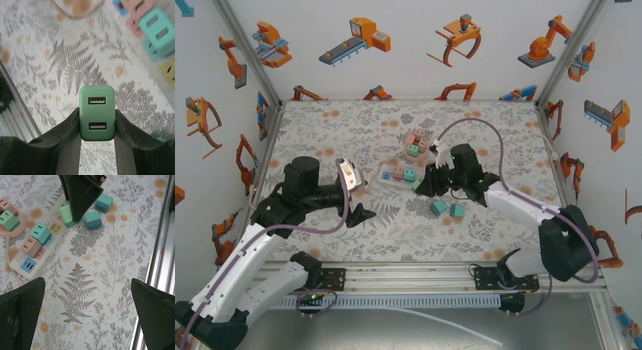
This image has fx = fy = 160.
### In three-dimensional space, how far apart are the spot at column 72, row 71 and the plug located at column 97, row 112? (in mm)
214

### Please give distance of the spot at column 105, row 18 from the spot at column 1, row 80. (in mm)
326

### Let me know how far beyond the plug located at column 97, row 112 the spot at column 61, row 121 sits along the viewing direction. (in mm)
214

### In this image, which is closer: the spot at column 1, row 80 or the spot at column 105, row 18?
spot at column 105, row 18

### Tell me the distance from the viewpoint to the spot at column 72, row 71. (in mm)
320

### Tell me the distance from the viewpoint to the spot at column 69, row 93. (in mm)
321

